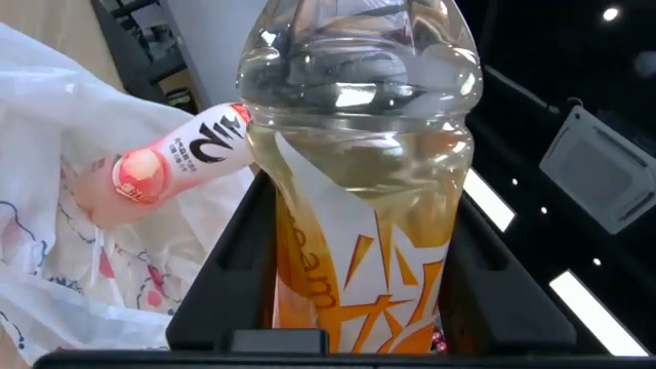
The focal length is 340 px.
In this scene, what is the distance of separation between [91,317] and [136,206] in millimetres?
119

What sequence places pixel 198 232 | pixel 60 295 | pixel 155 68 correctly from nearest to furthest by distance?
pixel 60 295, pixel 198 232, pixel 155 68

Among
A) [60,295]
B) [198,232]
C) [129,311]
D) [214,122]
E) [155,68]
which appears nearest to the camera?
[60,295]

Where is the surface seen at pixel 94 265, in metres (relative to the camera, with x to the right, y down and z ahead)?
(-0.207, 0.070, 0.294)

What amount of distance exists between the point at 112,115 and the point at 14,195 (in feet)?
0.414

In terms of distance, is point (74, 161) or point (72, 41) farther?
point (72, 41)

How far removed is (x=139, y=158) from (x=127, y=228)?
0.093 meters

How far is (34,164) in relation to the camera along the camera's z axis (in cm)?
27.4

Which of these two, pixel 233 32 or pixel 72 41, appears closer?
pixel 72 41

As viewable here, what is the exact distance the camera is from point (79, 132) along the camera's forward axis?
330 millimetres

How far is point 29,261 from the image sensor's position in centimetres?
22.6

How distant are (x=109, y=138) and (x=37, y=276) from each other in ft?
0.567

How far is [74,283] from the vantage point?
0.260 metres

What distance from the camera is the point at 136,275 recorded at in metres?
0.346

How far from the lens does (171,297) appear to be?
0.382 metres

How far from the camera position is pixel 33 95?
0.261 m

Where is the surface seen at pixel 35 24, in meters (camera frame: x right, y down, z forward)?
(-0.376, -0.209, 0.423)

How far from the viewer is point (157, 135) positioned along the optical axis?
0.377 m

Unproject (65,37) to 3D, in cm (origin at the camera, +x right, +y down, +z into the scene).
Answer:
(-38.9, -22.1, 48.6)

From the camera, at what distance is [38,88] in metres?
0.266

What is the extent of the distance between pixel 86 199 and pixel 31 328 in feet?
0.491

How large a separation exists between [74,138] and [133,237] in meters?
0.119

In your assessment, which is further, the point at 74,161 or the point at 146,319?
the point at 74,161
